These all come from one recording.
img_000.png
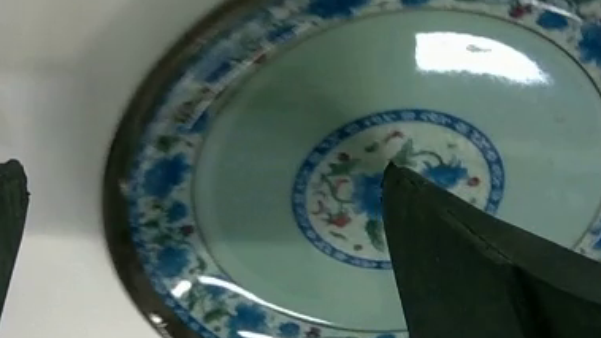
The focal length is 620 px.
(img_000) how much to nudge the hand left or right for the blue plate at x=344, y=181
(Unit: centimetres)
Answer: right 3.6 centimeters
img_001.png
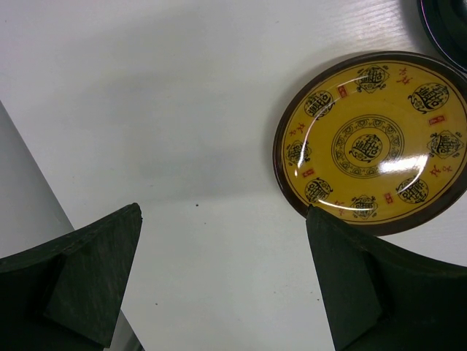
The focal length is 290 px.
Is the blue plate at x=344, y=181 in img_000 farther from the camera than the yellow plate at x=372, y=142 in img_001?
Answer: no
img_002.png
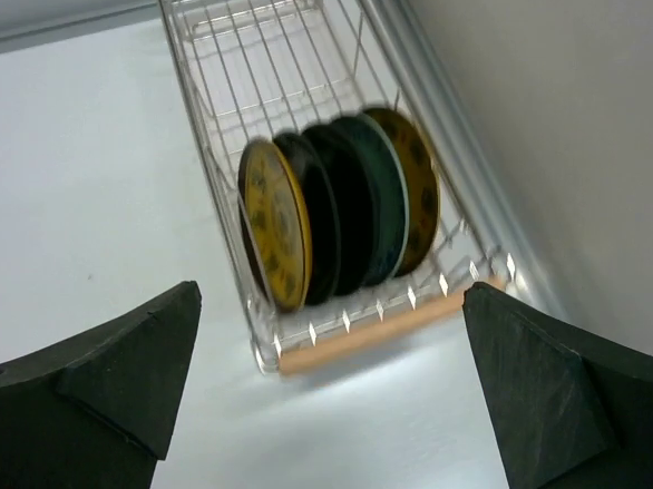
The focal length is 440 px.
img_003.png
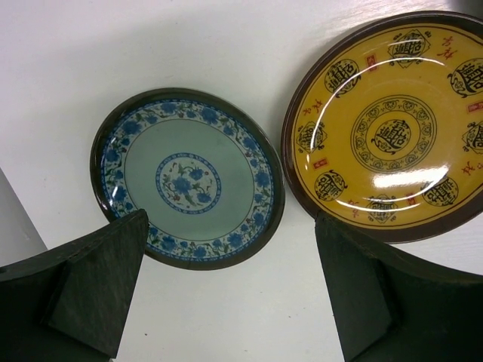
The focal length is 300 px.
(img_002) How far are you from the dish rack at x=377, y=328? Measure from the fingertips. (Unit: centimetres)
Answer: around 11.0 centimeters
